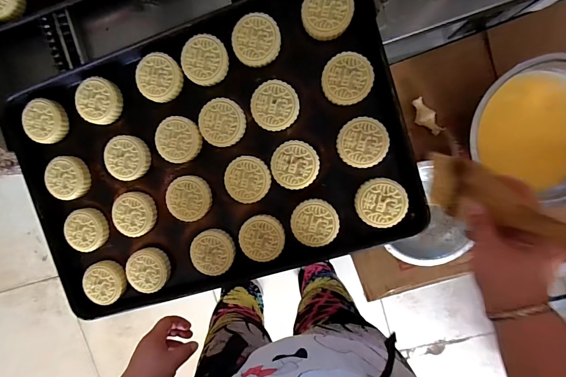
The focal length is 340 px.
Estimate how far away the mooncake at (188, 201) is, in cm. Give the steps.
Opposite edges: (165, 198), (212, 198)
Real span ≈ 7.5 cm
Span in the image = 212 - 165 = 47 px
Distance from the camera = focal length * real span / span in the image = 340 * 7.5 / 47 = 54.3 cm
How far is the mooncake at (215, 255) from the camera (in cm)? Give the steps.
Opposite edges: (212, 228), (212, 276)
Real span ≈ 7.6 cm
Span in the image = 276 - 228 = 48 px
Distance from the camera = focal length * real span / span in the image = 340 * 7.6 / 48 = 53.8 cm
